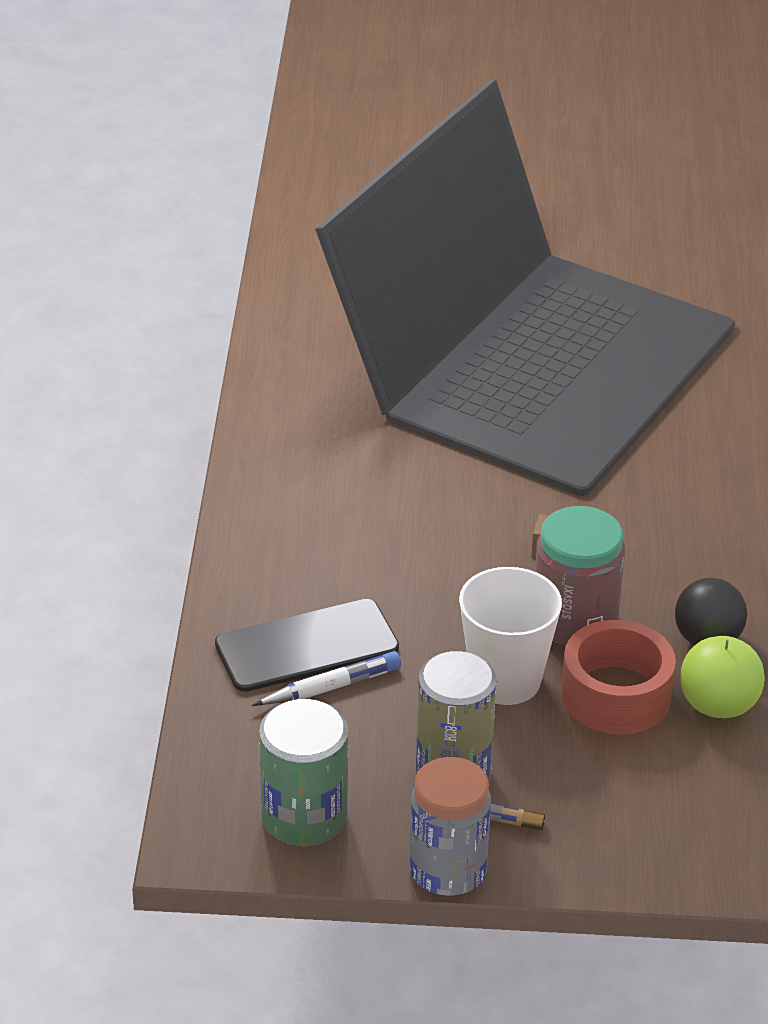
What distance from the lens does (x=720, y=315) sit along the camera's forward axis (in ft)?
8.95

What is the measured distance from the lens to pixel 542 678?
7.547 ft

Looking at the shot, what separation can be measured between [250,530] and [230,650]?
18.2cm

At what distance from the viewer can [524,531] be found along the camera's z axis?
246.1cm

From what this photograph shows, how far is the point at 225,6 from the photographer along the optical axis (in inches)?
185.49

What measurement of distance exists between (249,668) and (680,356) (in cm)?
65.5

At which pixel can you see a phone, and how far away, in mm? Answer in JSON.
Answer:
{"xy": [305, 644], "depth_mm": 2319}

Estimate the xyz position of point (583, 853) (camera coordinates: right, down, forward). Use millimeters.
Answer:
(170, 291, 2135)

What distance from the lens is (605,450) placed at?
254.2cm

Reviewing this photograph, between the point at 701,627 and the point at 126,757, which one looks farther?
the point at 126,757

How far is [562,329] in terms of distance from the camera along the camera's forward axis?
2.70 m

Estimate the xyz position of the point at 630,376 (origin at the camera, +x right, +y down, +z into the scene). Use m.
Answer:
(0.260, -0.143, 2.640)

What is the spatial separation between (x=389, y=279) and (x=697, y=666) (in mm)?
583

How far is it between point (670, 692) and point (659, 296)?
640 mm

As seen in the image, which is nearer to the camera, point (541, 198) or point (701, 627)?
point (701, 627)

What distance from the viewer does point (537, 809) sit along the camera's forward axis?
7.131 feet

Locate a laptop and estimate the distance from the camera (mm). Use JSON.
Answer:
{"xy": [502, 312], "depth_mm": 2726}

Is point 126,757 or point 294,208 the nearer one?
point 294,208

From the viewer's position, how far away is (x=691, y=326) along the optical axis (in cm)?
271.1
